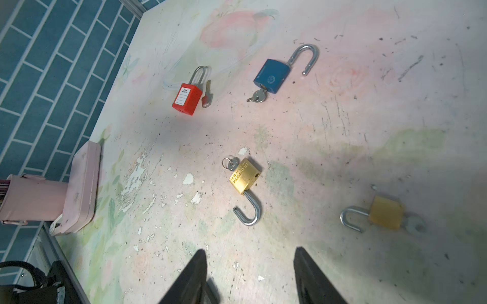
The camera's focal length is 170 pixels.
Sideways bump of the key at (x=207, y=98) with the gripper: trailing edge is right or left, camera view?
right
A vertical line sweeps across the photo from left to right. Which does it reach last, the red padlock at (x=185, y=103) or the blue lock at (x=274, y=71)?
the blue lock
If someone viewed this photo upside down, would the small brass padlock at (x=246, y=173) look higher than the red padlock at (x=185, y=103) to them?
yes
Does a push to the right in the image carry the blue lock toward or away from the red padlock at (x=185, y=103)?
away from
